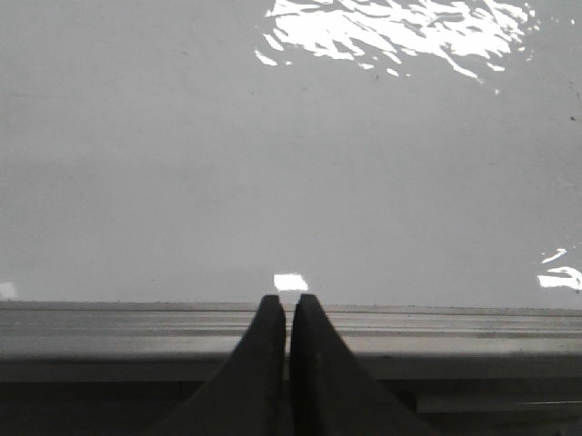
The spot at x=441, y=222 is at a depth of 181 mm.
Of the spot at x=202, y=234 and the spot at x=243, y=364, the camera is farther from the spot at x=202, y=234.
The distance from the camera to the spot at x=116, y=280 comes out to 158 mm.
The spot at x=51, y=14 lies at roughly 163 mm from the camera.
